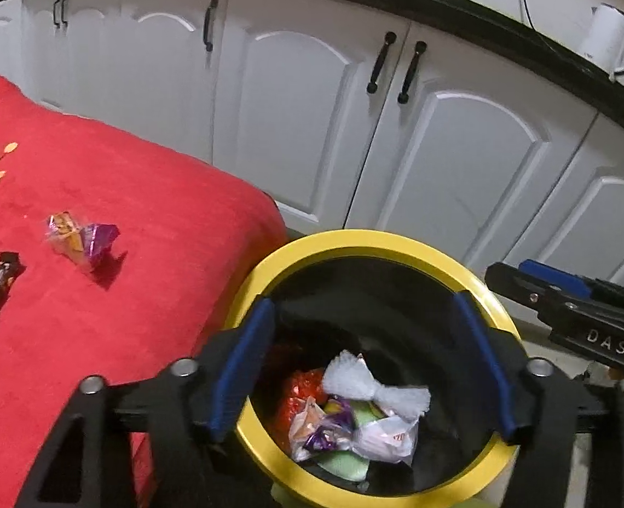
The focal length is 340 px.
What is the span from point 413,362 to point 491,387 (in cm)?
36.2

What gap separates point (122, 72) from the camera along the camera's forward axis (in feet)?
2.550

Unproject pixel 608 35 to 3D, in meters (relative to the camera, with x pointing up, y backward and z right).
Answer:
(0.573, -0.483, 0.779)

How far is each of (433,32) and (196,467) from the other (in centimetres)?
62.6

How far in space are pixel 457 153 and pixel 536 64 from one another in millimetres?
239

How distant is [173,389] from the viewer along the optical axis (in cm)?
7.4

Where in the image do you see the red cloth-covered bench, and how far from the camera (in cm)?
(85, 310), 17.1 cm

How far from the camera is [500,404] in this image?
6.8cm

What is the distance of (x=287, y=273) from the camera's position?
30.9 centimetres

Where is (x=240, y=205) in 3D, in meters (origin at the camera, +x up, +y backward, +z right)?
(0.039, -0.272, -0.059)

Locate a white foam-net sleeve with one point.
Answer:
(399,399)

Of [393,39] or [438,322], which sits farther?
[393,39]

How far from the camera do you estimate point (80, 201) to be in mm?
223

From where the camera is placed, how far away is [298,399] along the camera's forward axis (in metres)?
0.420

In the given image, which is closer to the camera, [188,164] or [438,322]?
[188,164]

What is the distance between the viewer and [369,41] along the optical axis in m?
0.517

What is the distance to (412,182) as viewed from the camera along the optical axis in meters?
0.678

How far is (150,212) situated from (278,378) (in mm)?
295

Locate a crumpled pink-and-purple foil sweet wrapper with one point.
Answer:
(82,240)

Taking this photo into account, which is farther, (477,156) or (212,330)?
(477,156)
